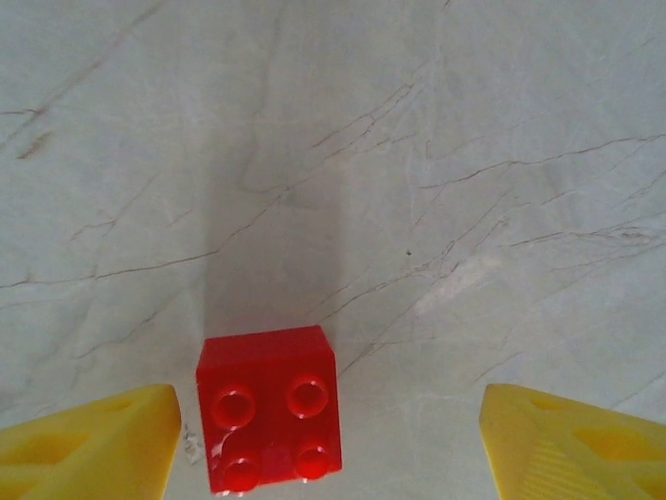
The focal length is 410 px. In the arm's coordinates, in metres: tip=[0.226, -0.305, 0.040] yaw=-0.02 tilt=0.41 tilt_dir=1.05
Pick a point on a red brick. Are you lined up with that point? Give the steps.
Red brick: at (269, 411)
Where the gripper would land: (330, 406)
Offset right in the picture ≈ -0.014 m
Offset up in the picture ≈ 0.001 m
Picture right, in the arm's axes = (cos(yaw), sin(yaw)) = (cos(-0.02), sin(-0.02)) = (1.000, -0.020)
Picture up, in the arm's axes = (-sin(yaw), cos(yaw)) = (0.020, 1.000)
Move = offset right × picture right + offset up × picture up = -0.014 × (1.000, -0.020) + 0.001 × (0.020, 1.000) = (-0.014, 0.001) m
Target = tip + move = (0.226, -0.305) + (-0.014, 0.001) = (0.212, -0.304) m
Length of the move = √((-0.014)² + 0.001²) = 0.014 m
Lined up (within 0.02 m)? 0.014 < 0.02, so yes
